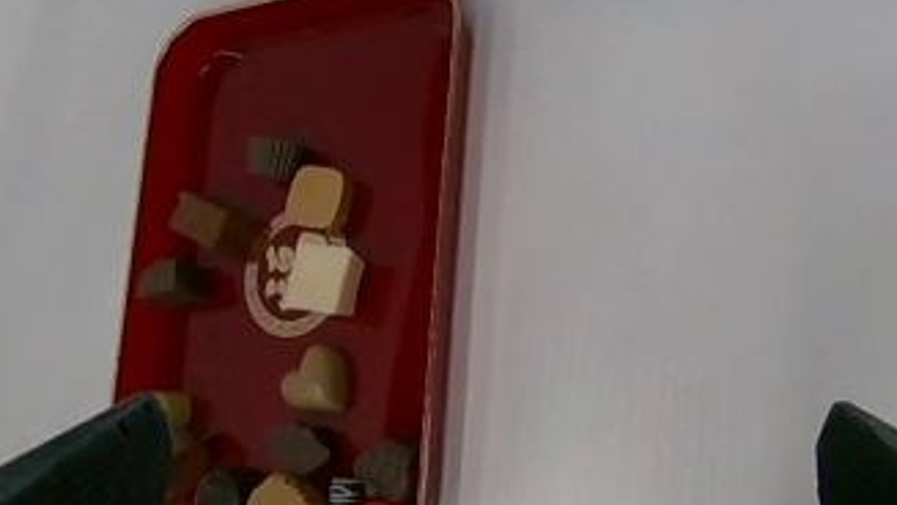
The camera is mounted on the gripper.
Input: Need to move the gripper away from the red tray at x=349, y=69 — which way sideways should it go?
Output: right
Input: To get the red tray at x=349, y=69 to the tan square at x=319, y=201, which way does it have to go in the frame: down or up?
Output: down
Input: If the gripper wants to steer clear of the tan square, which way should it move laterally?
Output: right
